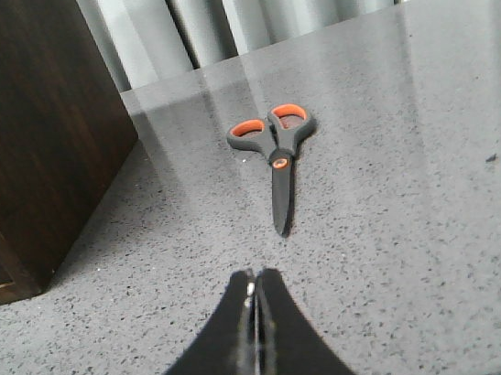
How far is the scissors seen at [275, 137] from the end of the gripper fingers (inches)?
About 11.2 inches
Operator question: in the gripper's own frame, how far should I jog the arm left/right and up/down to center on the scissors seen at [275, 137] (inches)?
0.9 inches right / 1.2 inches down
